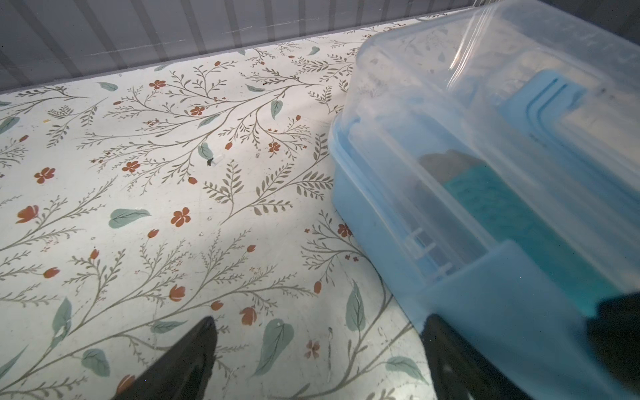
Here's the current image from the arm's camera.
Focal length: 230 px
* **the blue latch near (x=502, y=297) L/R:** right
